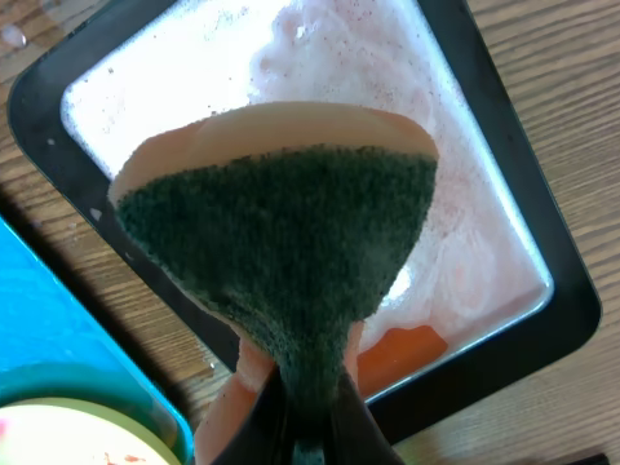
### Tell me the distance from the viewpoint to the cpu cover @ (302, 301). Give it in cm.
Can't see any cpu cover

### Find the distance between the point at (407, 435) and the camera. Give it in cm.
25.2cm

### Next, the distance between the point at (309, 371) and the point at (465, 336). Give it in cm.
22.0cm

